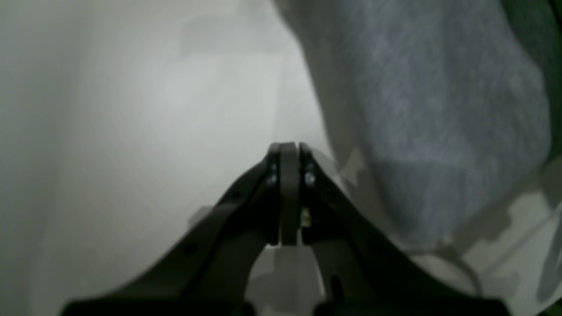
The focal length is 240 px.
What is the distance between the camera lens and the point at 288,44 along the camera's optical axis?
114 mm

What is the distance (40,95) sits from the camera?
0.379 ft

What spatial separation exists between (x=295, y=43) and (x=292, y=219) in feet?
0.267

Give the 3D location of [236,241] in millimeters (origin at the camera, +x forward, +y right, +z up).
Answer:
(73, -15, -25)

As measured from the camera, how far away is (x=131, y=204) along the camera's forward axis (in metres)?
0.123

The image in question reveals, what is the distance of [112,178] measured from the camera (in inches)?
4.79

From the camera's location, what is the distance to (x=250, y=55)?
4.52 inches

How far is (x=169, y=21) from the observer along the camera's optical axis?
4.47 inches

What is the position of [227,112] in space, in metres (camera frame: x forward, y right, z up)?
(0.119, -0.029, 0.024)

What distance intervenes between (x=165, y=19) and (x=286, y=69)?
0.062 metres

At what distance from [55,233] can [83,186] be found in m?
0.032

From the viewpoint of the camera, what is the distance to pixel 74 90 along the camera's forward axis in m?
0.116

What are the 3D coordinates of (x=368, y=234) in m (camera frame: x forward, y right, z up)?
(0.066, 0.023, -0.020)

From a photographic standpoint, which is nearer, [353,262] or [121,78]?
[353,262]

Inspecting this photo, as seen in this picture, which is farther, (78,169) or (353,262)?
(78,169)

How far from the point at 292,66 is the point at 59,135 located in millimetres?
122

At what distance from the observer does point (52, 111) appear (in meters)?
0.117

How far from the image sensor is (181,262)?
5.7cm

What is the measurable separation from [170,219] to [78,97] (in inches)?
2.96
